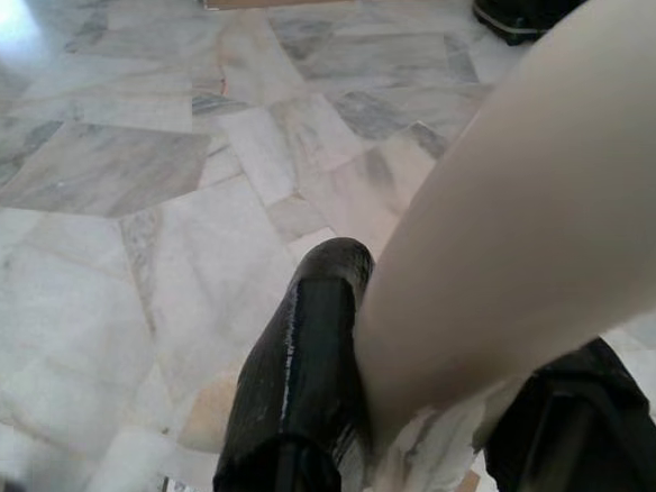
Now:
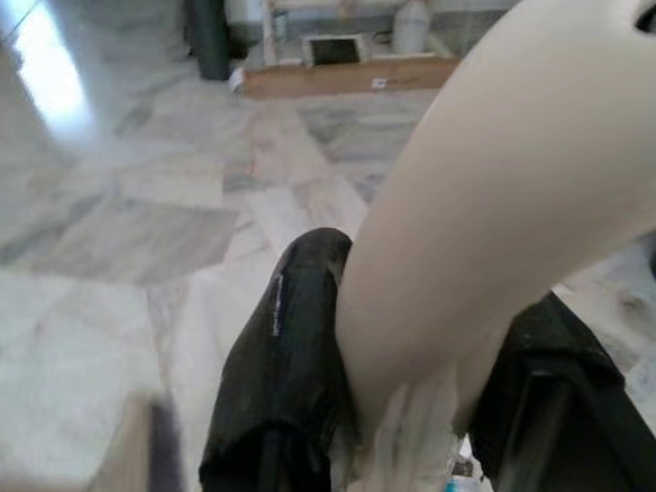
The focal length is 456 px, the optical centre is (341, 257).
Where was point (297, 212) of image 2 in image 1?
[273, 136]
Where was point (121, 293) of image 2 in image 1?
[93, 225]
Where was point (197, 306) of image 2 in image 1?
[174, 235]
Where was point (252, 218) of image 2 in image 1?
[225, 142]
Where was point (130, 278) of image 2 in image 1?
[101, 208]
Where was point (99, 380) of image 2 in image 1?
[78, 313]
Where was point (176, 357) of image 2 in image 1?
[157, 288]
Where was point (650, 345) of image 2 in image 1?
hidden
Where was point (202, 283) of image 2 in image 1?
[178, 212]
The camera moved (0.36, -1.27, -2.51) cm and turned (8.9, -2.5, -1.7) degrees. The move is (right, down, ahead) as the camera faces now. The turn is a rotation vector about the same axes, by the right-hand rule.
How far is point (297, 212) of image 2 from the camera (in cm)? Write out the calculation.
In image 1: (273, 136)
Lens distortion: small
Corrected for the turn = (273, 136) rotated by (-8.9, 2.5, 1.7) degrees = (297, 208)
Parallax in y = 208 − 212 = -4 px, too small to triangulate
Estimated depth ≈ 124.6 cm
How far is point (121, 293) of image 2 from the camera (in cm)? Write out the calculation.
In image 1: (93, 225)
Lens distortion: small
Corrected for the turn = (93, 225) rotated by (-8.9, 2.5, 1.7) degrees = (118, 289)
Parallax in y = 289 − 293 = -4 px, too small to triangulate
Estimated depth ≈ 103.5 cm
